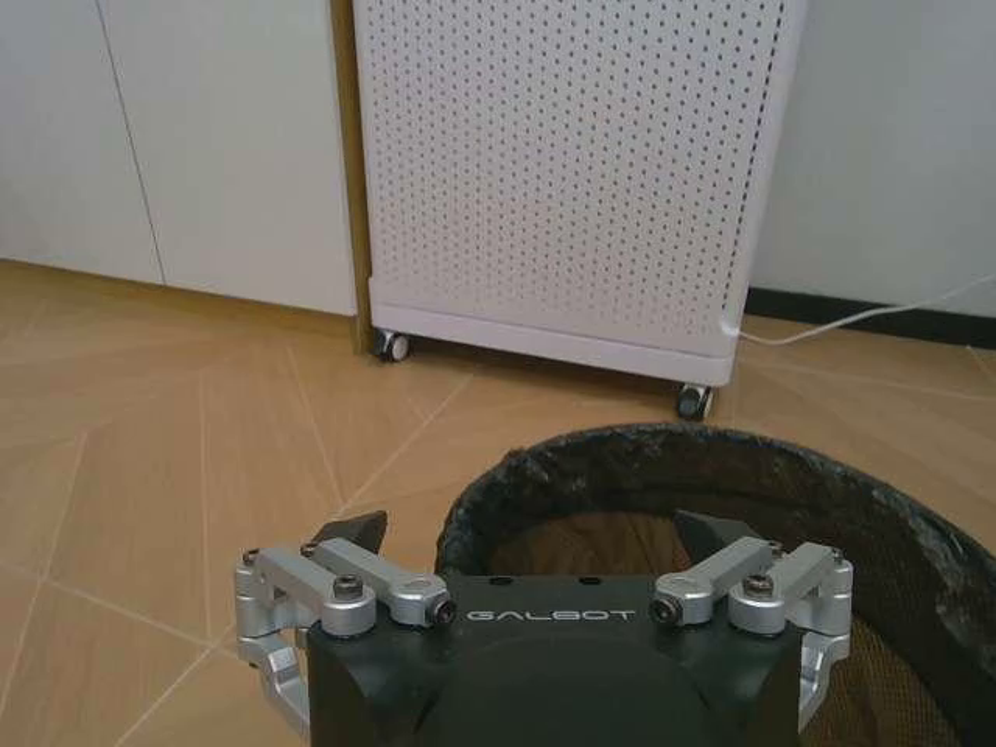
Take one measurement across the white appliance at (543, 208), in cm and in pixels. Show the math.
Actual span ~ 54.6 cm
Opposite edges: (369, 208), (763, 208)
Span in pixels = 763 - 369 = 394 px
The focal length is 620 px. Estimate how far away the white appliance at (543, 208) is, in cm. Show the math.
Depth = focal length * actual span / span in pixels = 620 * 54.6 / 394 = 85.9 cm
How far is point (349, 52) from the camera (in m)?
0.83
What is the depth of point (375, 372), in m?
0.99
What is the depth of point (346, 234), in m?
0.94
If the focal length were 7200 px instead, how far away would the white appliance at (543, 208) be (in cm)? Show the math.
Depth = focal length * actual span / span in pixels = 7200 * 54.6 / 394 = 997.8 cm
